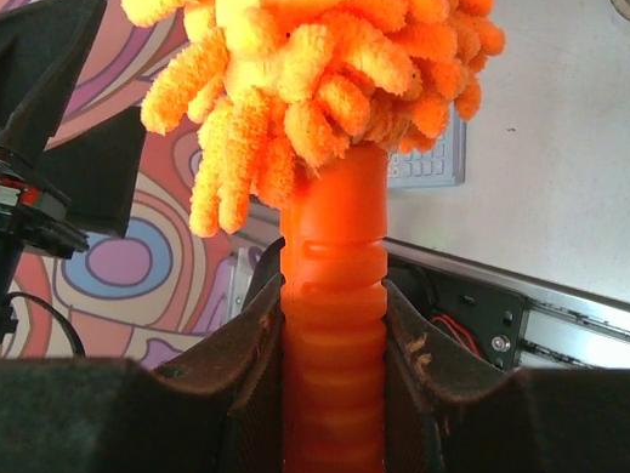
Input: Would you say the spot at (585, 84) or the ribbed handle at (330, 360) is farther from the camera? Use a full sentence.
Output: Of the spot at (585, 84) and the ribbed handle at (330, 360), the camera is farther from the spot at (585, 84).
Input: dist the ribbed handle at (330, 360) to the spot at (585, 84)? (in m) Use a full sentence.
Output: The vector from the ribbed handle at (330, 360) to the spot at (585, 84) has a length of 0.291 metres.
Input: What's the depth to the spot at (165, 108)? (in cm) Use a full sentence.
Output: Seen from the camera, the spot at (165, 108) lies at a depth of 10.2 centimetres.
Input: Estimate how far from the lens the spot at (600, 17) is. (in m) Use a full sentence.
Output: Relative to the camera, the spot at (600, 17) sits at a depth of 0.292 metres.
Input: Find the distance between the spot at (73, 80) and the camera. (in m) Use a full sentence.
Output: The estimated depth of the spot at (73, 80) from the camera is 0.192 metres.
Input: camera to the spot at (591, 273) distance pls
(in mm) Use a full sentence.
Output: The camera is separated from the spot at (591, 273) by 296 millimetres.
